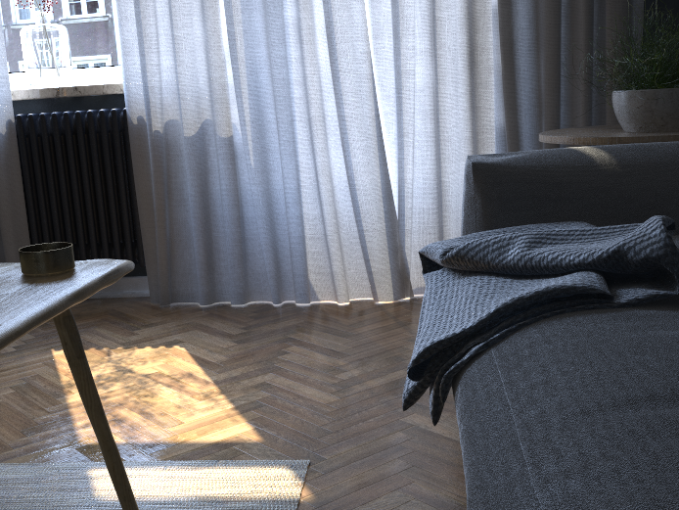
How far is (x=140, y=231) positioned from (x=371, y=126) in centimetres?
96

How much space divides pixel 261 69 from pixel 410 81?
20.8 inches

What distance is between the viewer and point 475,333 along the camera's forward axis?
4.54 feet

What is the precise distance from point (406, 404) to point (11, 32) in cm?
277

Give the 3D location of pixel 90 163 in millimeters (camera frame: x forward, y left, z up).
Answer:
(3292, 947, 346)

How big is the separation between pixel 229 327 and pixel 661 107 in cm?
151

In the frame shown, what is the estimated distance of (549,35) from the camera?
2.97 meters

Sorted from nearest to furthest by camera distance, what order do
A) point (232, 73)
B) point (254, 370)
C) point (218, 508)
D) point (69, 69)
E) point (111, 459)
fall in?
point (111, 459)
point (218, 508)
point (254, 370)
point (232, 73)
point (69, 69)

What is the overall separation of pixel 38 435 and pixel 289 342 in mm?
887

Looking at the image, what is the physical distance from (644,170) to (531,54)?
1.23m

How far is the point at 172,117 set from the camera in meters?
3.17

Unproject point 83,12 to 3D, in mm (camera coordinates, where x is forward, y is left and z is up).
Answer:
(3511, 1031, 977)

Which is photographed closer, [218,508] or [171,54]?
[218,508]

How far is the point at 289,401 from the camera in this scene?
2186 millimetres

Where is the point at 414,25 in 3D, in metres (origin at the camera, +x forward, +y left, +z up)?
(3.01, -0.26, 0.78)

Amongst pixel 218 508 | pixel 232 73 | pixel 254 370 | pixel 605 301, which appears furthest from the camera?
pixel 232 73

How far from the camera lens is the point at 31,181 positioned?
3.32 metres

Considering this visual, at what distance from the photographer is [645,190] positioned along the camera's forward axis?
190 cm

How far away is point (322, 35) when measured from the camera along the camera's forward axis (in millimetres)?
3061

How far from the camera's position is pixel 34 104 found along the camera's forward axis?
3380 millimetres

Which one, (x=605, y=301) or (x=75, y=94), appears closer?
(x=605, y=301)

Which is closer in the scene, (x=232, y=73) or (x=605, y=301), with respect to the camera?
(x=605, y=301)

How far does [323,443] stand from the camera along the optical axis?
6.26ft
